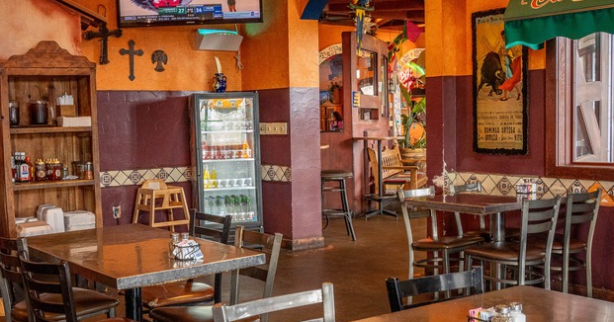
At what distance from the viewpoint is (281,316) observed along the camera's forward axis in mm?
5874

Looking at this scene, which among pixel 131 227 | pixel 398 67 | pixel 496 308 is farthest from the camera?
pixel 398 67

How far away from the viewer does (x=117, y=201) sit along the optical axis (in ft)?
27.1

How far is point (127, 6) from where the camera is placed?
776 centimetres

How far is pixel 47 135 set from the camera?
6.99 meters

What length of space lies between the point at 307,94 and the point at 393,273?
240cm

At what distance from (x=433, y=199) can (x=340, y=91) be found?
681 centimetres

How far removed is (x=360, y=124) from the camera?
11.0m

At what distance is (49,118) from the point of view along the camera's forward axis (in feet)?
22.4

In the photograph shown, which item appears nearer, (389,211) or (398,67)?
(389,211)

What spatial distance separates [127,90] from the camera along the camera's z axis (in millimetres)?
8256

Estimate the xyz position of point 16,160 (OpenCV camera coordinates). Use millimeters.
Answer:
(-2585, -4, 6614)

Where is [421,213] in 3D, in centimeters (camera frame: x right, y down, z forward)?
(177, 82, 1153)

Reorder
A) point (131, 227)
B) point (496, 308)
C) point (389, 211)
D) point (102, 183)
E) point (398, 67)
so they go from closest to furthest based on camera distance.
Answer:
point (496, 308)
point (131, 227)
point (102, 183)
point (389, 211)
point (398, 67)

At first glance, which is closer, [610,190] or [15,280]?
[15,280]

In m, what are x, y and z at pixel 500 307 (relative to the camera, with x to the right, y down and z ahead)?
(0.61, 0.46, 2.35)

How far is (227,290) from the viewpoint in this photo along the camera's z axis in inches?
262

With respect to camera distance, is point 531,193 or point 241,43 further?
point 241,43

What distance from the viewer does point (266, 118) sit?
29.0 feet

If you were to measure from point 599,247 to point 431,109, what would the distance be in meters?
1.91

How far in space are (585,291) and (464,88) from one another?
6.57 feet

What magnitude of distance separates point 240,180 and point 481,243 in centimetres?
367

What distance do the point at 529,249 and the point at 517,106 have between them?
1.37 m
